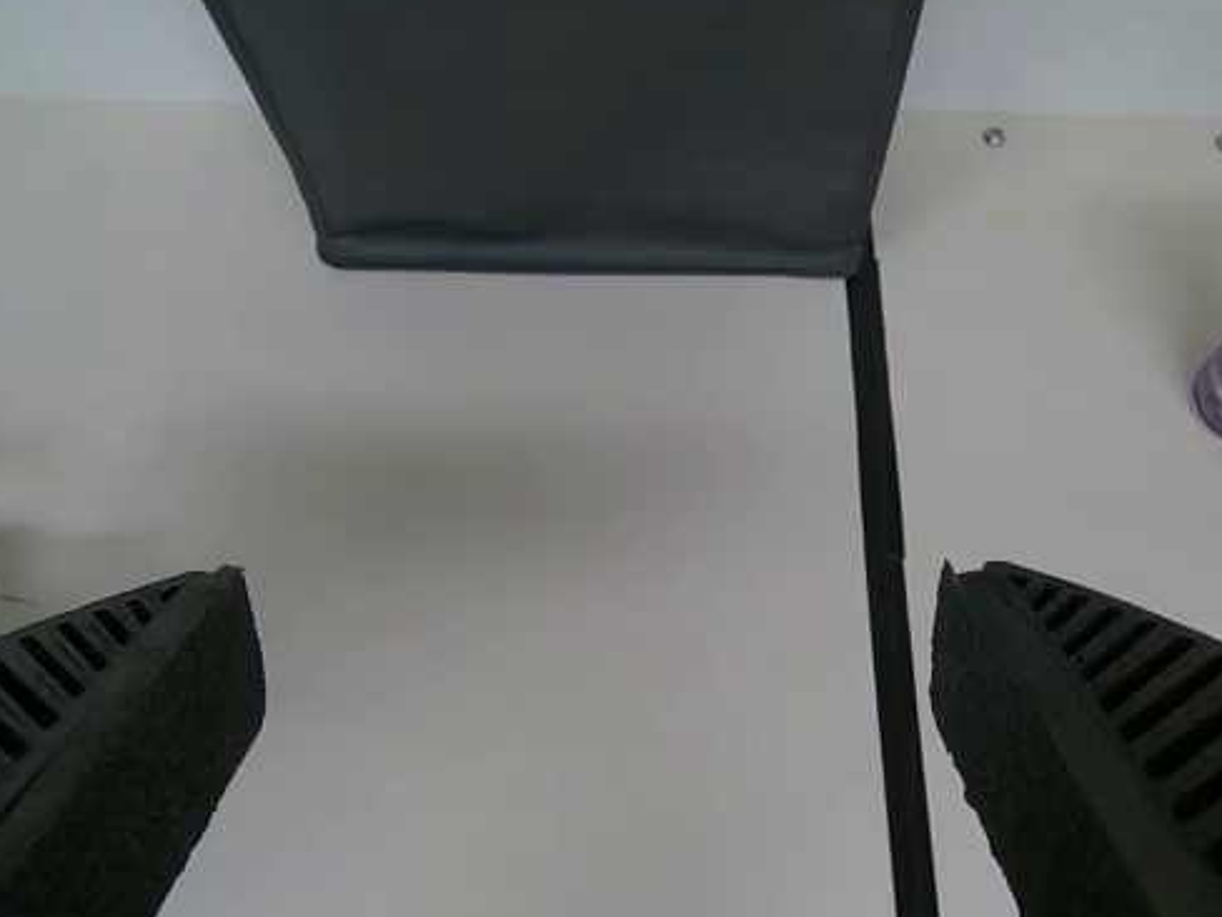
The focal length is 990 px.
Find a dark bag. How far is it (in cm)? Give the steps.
Pixel: (492, 98)
Edge pixels: (261, 102), (897, 102)
Size in the image = 897 − 261 = 636 px
Actual size ≈ 29.0 cm
Depth = focal length × actual size / size in the image = 990 × 29.0 / 636 = 45.1 cm
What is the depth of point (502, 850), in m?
0.42
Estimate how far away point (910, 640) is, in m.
0.46
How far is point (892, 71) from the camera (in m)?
0.43
